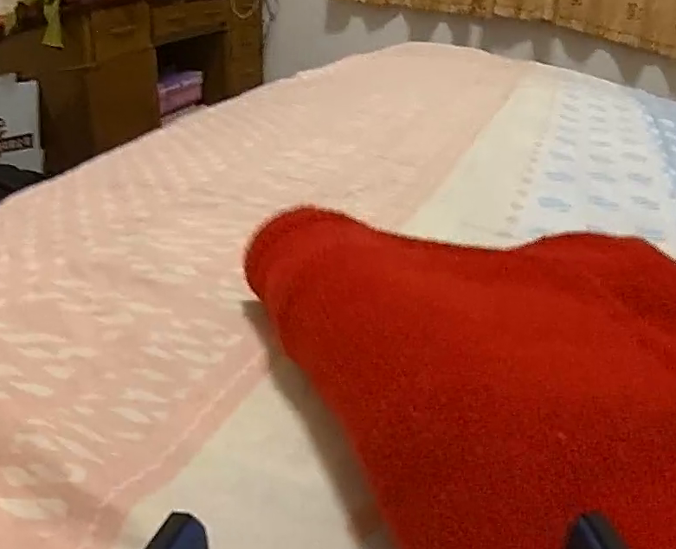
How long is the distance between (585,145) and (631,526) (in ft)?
1.892

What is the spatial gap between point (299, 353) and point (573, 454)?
9.6 cm

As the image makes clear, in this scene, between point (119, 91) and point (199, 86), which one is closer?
point (119, 91)

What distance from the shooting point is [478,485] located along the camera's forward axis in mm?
109

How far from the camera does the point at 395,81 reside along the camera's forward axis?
31.49 inches

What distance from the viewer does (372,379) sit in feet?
0.474

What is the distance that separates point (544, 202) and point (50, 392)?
38.1 centimetres

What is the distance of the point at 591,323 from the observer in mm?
172

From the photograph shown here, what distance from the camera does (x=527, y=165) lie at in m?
0.492

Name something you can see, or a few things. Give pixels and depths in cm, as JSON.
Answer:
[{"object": "bed", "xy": [69, 342], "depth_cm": 22.0}]

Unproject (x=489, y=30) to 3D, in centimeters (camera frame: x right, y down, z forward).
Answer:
(59.8, -105.3, 200.8)

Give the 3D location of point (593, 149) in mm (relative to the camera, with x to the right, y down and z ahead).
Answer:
(297, -162, 572)

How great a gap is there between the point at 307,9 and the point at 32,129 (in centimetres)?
130.6

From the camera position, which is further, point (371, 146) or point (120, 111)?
point (120, 111)

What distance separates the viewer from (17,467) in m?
0.154

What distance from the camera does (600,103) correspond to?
0.799 meters

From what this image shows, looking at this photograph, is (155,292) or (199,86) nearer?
(155,292)

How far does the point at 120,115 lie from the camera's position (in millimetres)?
1590
